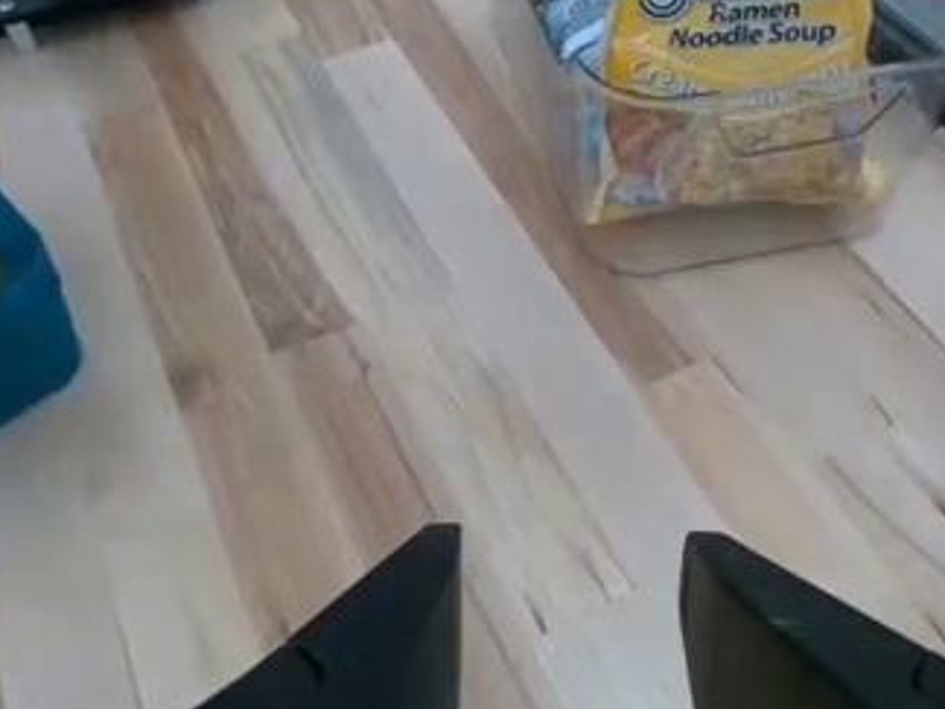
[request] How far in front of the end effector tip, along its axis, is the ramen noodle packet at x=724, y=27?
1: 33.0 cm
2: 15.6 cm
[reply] 1
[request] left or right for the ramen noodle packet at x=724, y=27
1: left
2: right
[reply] 2
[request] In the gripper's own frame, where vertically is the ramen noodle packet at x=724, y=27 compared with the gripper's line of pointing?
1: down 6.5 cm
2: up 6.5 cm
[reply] 2
